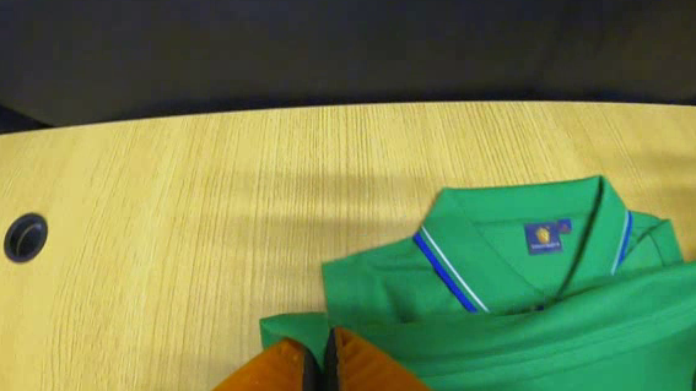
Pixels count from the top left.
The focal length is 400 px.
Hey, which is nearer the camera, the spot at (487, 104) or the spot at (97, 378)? spot at (97, 378)
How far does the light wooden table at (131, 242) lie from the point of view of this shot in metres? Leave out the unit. 0.250
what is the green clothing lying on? a light wooden table
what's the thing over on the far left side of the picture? it's a round black fitting set into the wood, like a cable hole.
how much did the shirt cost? i can't tell the shirt's price from the photo.
